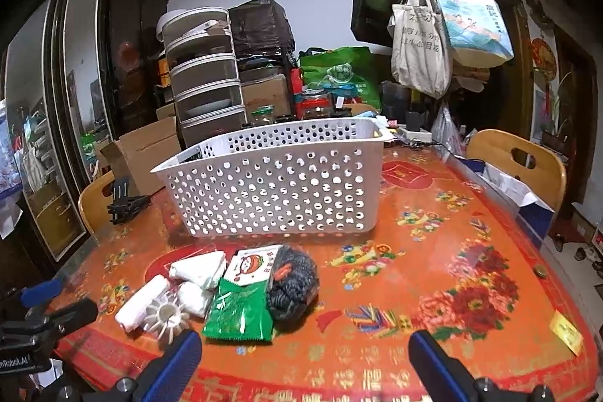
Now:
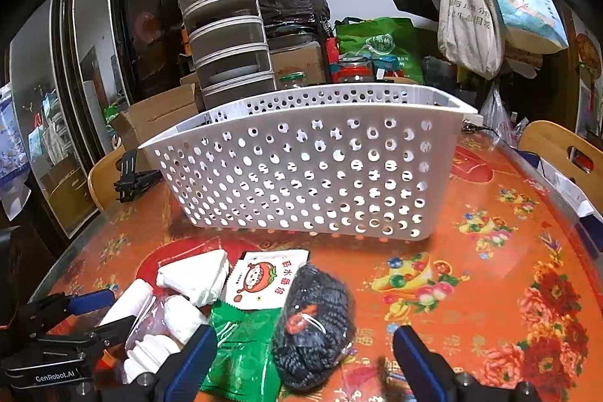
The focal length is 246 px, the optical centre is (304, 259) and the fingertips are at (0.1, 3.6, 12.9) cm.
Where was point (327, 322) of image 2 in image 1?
[298, 272]
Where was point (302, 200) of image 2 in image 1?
[279, 208]
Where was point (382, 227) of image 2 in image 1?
[336, 224]
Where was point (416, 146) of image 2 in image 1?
[352, 166]
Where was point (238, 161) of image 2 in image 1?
[230, 184]
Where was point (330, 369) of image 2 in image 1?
[305, 305]
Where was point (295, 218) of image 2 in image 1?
[274, 223]
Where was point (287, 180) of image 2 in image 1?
[267, 195]
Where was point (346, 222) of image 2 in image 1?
[310, 223]
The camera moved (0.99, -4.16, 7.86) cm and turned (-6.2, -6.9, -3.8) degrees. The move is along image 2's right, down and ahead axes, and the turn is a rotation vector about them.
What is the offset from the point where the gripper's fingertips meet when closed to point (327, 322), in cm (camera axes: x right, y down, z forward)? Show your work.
Same point in image 1: (298, 272)
Lens distortion: small
Corrected for the turn = (298, 272) rotated by (6.2, 6.9, 3.8) degrees = (328, 246)
Disparity in y = 246 - 322 = -76 px
Pixels from centre = 246 - 259 = -13 px
Depth = (focal length * move down - pixels from centre * move ahead) / disparity = (246 * (-4.16) - (-13) * 7.86) / (-76) = (-1023.36 - (-102.18)) / (-76) = -921.18 / (-76) = 12.1 cm
Right of the camera = (x - centre x) * depth / focal length = (327 - 304) * 12.1 / 246 = 1.1 cm
Down from the camera = (y - centre y) * depth / focal length = (322 - 259) * 12.1 / 246 = 3.1 cm
From the fingertips = (right, down, depth) - fingertips = (1.1, 3.1, 12.1) - (0.1, 3.6, 12.9) = (1.0, -0.5, -0.8) cm
Would the fingertips close on that exact spot? yes
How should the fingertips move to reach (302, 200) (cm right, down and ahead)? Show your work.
Same point in image 1: (279, 208)
Lens distortion: small
Corrected for the turn = (279, 208) rotated by (6.2, 6.9, 3.8) degrees = (313, 179)
Disparity in y = 179 - 200 = -21 px
Pixels from centre = 179 - 259 = -80 px
Depth = (focal length * move down - pixels from centre * move ahead) / disparity = (246 * (-4.16) - (-80) * 7.86) / (-21) = (-1023.36 - (-628.8)) / (-21) = -394.56 / (-21) = 18.8 cm
Right of the camera = (x - centre x) * depth / focal length = (302 - 304) * 18.8 / 246 = -0.2 cm
Down from the camera = (y - centre y) * depth / focal length = (200 - 259) * 18.8 / 246 = -4.5 cm
From the fingertips = (right, down, depth) - fingertips = (-0.2, -4.5, 18.8) - (0.1, 3.6, 12.9) = (-0.3, -8.1, 5.9) cm
Would the fingertips close on that exact spot? no
